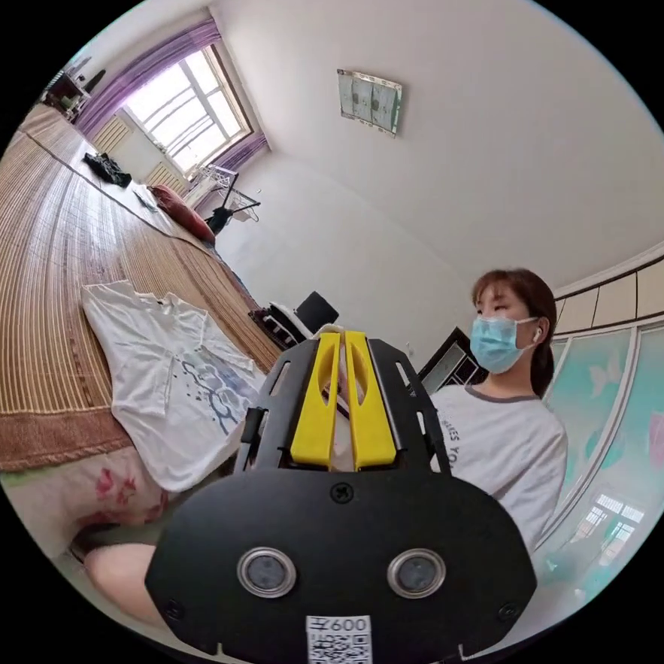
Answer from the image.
> How far is point <252, 331> to point <453, 337>? Use m. Leave out the unit.
3.25
> How far back from the lens is point <242, 321>? Use m. Leave out the unit.
1.17
> Length of the straight line joining point <505, 259> and point <394, 171>? Use m. Leave out the unit.
2.21
> Point <252, 331> is how far from the camera? Use m. Leave out the unit.
1.18
> Looking at this photo, would you say point <394, 171> is nearer to the camera than point <258, 150>? Yes or no?
yes
> Point <453, 337> farther than point <505, 259> by? Use m. Leave out the unit.
0.74
> Measure point <447, 329> to point <242, 321>, straight line. Use m. Leave out the unit.
3.20
> the camera and point <447, 329> more than 2 meters apart? Yes or no?
yes
